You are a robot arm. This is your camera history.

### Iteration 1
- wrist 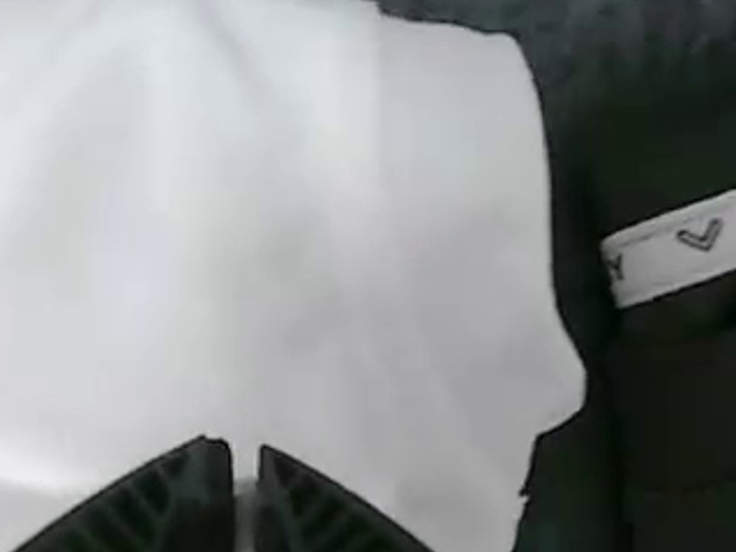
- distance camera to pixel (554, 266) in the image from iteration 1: 6 inches

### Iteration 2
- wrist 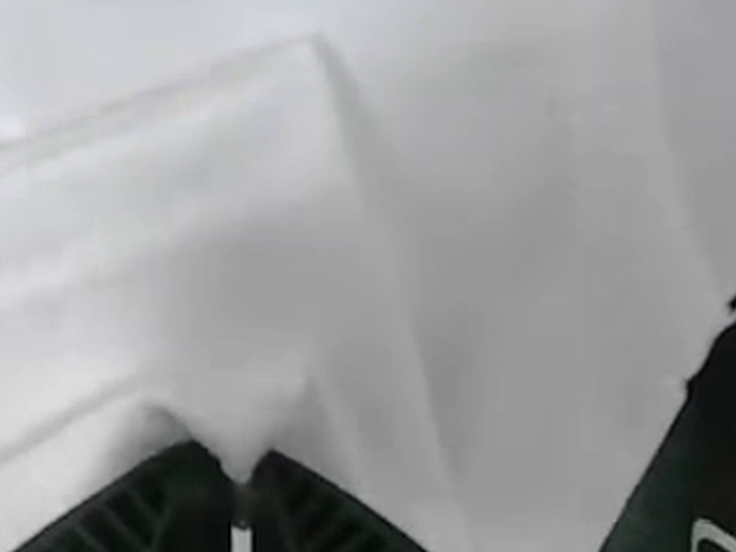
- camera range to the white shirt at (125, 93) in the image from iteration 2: 5 inches
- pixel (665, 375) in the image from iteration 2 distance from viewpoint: 5 inches
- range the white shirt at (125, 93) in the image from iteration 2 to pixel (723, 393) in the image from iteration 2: 3 inches
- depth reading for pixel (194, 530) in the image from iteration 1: 4 inches
